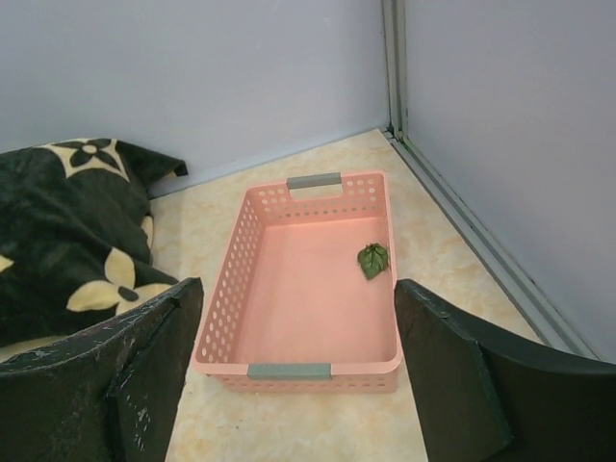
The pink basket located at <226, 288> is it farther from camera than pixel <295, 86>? Nope.
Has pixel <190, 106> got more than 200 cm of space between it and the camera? Nope.
